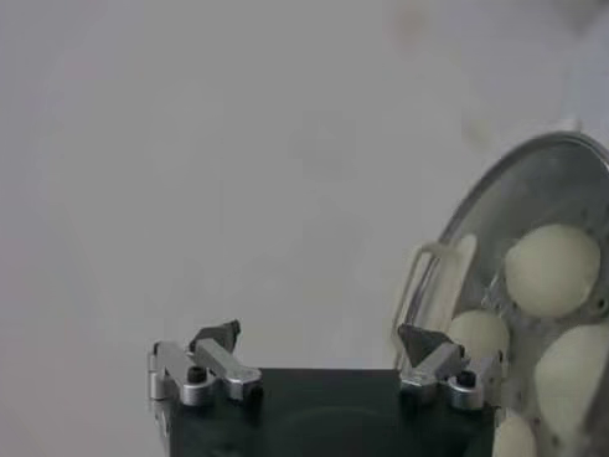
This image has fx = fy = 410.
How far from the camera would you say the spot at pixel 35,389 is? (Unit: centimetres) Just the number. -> 55.4
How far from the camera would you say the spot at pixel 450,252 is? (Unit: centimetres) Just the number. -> 38.9
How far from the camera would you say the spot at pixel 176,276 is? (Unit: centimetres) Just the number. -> 60.1
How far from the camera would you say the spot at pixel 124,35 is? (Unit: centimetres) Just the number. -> 65.3
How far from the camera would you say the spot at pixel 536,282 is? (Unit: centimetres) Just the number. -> 31.9
